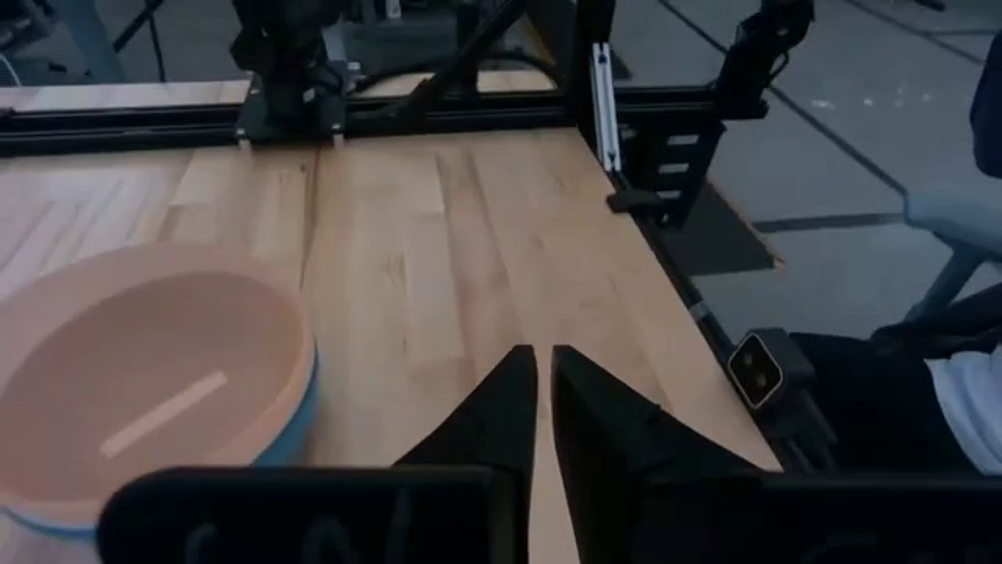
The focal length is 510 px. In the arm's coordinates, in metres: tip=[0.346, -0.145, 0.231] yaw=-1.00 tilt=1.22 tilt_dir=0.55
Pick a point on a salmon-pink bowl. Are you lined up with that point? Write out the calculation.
Salmon-pink bowl: at (149, 376)
Spot straight below the gripper: below the picture
Error right in the picture ≈ -0.235 m
Error up in the picture ≈ 0.144 m
Picture right, in the arm's axes = (cos(yaw), sin(yaw)) = (cos(-1.00), sin(-1.00)) = (0.540, -0.841)
Picture up, in the arm's axes = (-sin(yaw), cos(yaw)) = (0.841, 0.540)
Move = error right · picture right + error up · picture up = -0.235 · (0.540, -0.841) + 0.144 · (0.841, 0.540) = (-0.006, 0.275) m
Target = tip + move = (0.346, -0.145) + (-0.006, 0.275) = (0.340, 0.130) m
Length of the move = √((-0.006)² + 0.275²) = 0.275 m
Lined up (within 0.02 m)? 0.275 ≥ 0.02, so no
